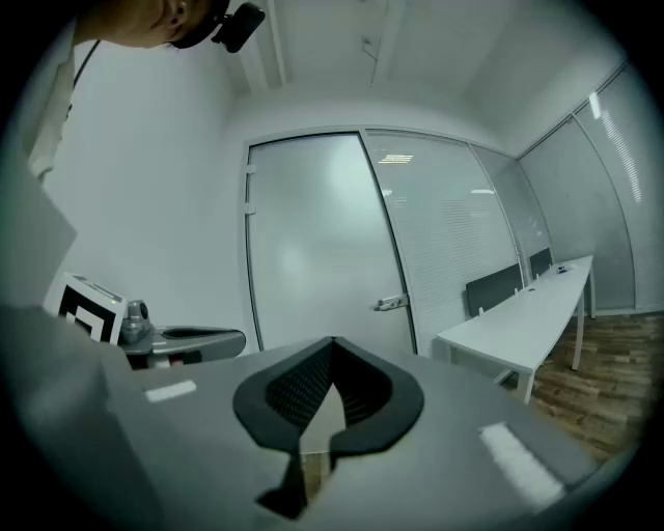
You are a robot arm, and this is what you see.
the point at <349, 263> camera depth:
0.859m
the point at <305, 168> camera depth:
0.953m
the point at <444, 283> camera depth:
0.856m
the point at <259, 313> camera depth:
0.785m
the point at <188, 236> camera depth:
0.787m
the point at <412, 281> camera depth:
0.833m
